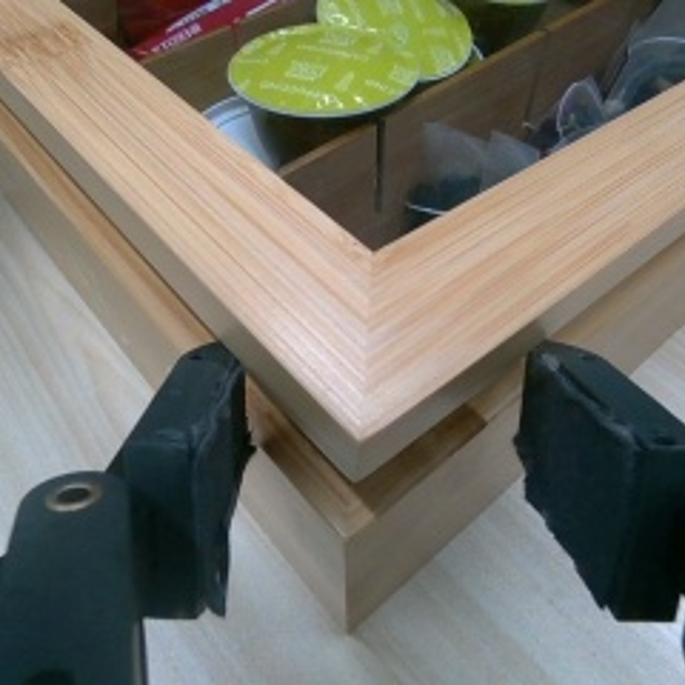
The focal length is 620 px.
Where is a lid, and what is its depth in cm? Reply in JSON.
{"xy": [315, 72], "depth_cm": 16.7}
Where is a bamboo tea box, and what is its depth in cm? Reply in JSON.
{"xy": [378, 318], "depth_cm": 7.9}
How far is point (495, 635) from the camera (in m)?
0.160
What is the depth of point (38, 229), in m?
0.218
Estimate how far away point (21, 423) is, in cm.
20.0
